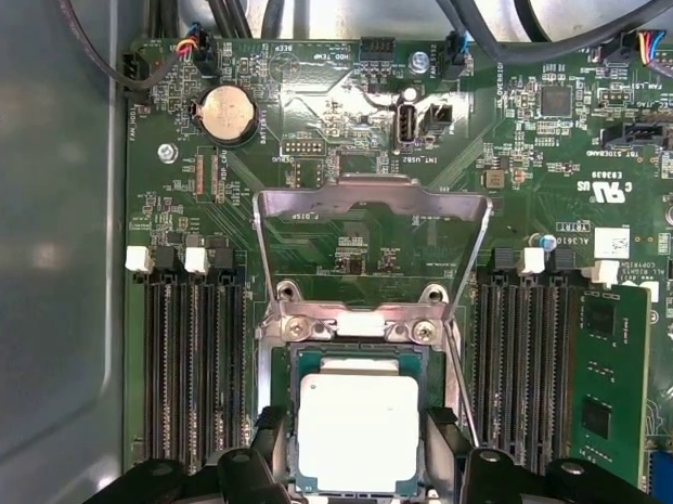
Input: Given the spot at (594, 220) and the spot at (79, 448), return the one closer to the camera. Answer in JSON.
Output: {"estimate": "spot at (79, 448)"}
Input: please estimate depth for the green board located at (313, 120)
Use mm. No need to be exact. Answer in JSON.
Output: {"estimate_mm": 163}
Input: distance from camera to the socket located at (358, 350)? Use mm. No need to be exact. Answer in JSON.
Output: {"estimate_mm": 157}
